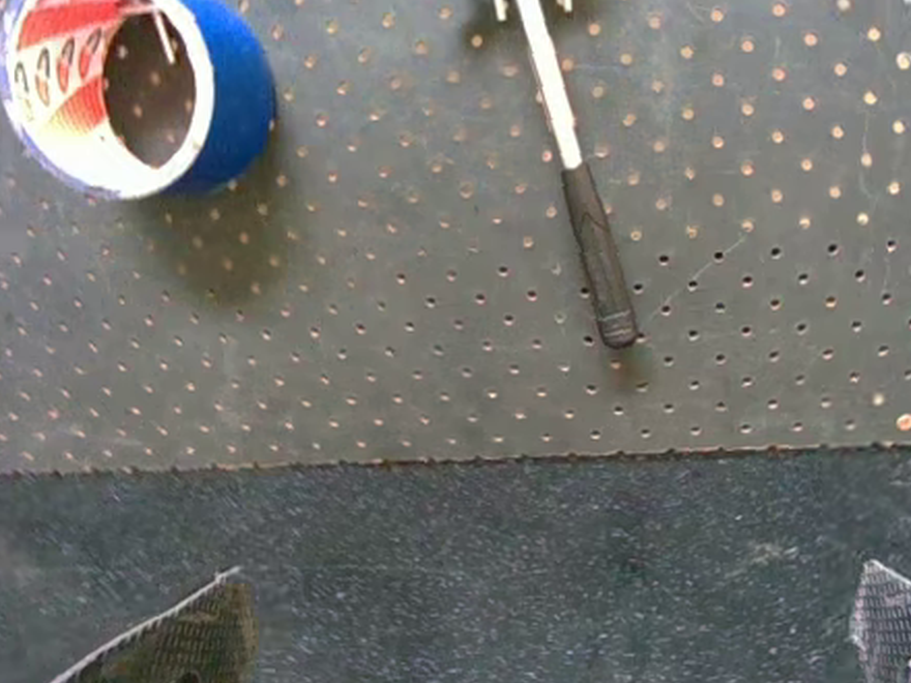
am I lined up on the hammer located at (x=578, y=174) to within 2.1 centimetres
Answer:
yes
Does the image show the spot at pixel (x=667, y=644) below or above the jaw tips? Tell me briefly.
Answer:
In the image, the spot at pixel (x=667, y=644) is below the jaw tips.
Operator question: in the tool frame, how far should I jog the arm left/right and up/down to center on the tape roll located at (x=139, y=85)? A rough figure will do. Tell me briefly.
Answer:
It's 20 centimetres left and 4 centimetres up.
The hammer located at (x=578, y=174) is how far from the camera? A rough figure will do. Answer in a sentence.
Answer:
Relative to the camera, the hammer located at (x=578, y=174) sits at a depth of 30 centimetres.
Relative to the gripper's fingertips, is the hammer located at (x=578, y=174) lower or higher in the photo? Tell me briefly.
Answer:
The hammer located at (x=578, y=174) is higher in the photo.
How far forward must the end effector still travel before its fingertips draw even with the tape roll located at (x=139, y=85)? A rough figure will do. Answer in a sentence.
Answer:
The tape roll located at (x=139, y=85) lies ahead of the gripper tips, along the gripper axis, by 26 centimetres.
